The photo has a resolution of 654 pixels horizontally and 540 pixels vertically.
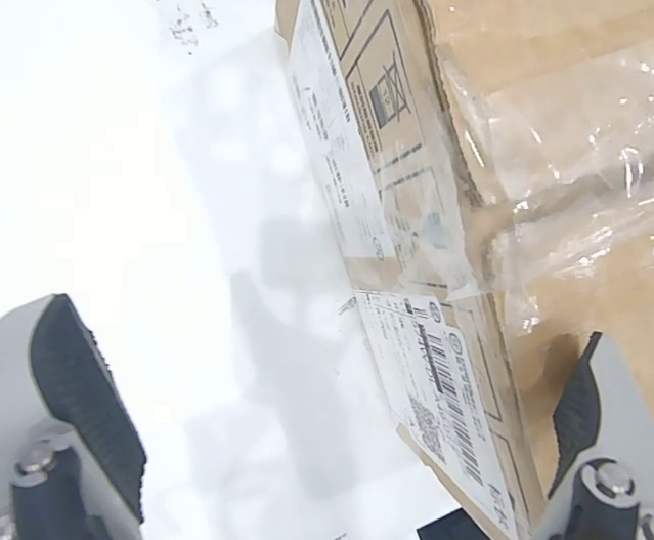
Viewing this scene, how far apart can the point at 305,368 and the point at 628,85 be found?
20.5cm

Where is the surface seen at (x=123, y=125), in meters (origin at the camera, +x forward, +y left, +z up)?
(0.254, 0.104, 0.073)

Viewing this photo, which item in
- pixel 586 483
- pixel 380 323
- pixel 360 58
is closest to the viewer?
pixel 586 483

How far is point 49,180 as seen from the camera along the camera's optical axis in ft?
0.813

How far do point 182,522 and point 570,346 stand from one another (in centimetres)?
23.8

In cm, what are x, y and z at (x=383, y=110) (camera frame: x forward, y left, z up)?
(13.9, -1.6, 4.4)

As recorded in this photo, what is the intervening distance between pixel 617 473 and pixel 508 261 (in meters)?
0.050

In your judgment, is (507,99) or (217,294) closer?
(507,99)

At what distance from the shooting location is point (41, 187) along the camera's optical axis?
0.811ft

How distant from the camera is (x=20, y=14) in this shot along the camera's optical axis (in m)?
0.244

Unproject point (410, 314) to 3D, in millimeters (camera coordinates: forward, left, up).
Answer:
(176, -30, -16)

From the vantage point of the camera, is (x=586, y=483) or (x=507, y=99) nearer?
(x=586, y=483)

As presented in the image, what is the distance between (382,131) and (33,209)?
0.193 m

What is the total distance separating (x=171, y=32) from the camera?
257 mm

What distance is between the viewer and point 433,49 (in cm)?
10.9

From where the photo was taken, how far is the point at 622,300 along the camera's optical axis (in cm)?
12.0

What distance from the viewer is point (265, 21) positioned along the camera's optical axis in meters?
0.265

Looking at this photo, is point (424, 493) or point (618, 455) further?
point (424, 493)

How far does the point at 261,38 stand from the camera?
0.265 meters

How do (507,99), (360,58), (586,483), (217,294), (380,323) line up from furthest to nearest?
(217,294)
(380,323)
(360,58)
(507,99)
(586,483)

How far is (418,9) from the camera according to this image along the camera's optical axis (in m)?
0.110

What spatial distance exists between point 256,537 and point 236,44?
273 millimetres

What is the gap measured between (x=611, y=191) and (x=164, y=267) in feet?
0.690
